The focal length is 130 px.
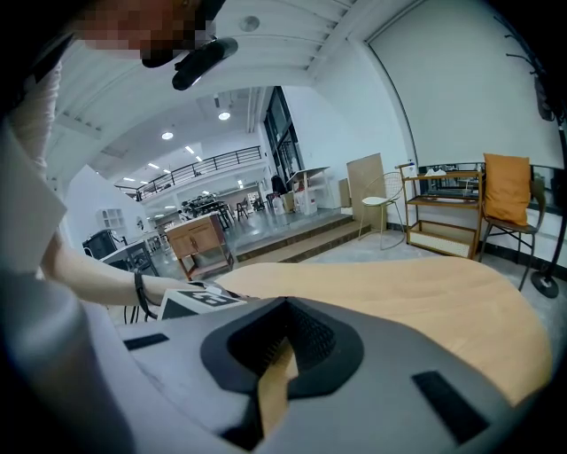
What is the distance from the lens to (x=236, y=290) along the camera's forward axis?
1.484ft

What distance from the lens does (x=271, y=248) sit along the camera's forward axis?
1.761m

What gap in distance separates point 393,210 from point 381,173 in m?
0.516

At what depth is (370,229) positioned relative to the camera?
1.747 meters

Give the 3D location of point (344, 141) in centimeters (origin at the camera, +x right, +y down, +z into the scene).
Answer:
(95.7, -144.2, 183.1)

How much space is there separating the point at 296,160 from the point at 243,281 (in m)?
4.690

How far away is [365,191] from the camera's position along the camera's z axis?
1.770 m

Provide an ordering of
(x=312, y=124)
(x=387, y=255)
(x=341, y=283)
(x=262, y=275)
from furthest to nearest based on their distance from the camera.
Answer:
(x=312, y=124)
(x=387, y=255)
(x=262, y=275)
(x=341, y=283)

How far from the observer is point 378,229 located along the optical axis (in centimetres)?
167.3

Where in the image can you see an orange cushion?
[507, 199]

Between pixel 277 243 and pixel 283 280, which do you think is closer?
pixel 283 280

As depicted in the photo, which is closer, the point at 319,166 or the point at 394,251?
the point at 394,251

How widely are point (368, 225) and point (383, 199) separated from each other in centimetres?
52.0

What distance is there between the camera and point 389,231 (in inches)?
60.14

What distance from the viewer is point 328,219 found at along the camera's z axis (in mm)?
2150

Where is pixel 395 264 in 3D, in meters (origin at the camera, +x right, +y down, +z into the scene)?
(0.355, 0.111, 0.351)

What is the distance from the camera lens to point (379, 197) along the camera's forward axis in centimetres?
157.7

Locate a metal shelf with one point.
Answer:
(443, 208)

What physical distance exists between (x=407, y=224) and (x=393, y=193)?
50.3 centimetres
